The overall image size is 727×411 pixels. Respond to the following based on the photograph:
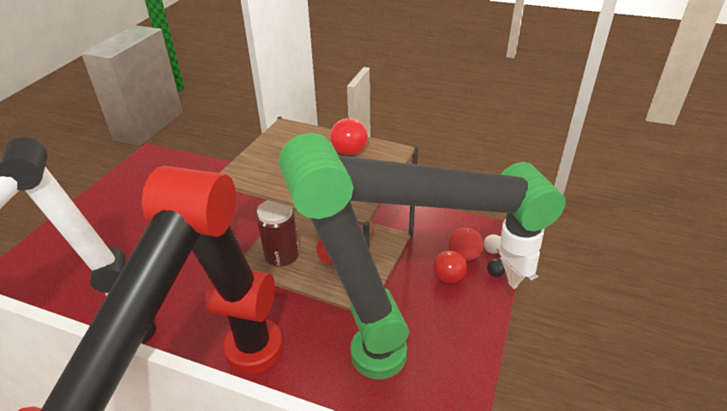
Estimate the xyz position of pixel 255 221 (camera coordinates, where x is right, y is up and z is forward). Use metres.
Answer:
(-0.288, -0.042, 1.416)

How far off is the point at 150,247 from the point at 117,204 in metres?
0.87

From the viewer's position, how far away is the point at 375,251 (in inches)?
51.43

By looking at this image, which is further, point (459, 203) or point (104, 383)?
point (459, 203)

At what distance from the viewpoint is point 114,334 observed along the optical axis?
0.68 metres

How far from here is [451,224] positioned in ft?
4.57

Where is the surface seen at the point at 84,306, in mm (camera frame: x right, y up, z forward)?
(-628, -227, 1199)

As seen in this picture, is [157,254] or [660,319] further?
[660,319]

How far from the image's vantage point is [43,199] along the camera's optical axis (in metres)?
0.86

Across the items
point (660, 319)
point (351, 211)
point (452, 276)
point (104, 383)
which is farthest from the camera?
point (660, 319)

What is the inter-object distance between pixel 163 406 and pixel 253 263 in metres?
0.47

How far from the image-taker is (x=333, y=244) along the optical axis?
81.4 centimetres

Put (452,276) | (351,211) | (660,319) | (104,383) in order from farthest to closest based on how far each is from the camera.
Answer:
1. (660,319)
2. (452,276)
3. (351,211)
4. (104,383)

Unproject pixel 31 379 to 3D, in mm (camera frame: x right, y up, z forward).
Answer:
(-631, -331, 1011)

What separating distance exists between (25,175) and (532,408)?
1.73 meters

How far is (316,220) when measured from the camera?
2.563 feet

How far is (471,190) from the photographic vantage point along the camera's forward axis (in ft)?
2.77

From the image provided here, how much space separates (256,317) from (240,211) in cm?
55.2

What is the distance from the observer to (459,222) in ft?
4.59

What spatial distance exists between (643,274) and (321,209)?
2.12 meters

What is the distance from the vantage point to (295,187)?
70.3cm

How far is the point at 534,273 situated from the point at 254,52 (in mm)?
1736

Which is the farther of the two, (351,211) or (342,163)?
(351,211)
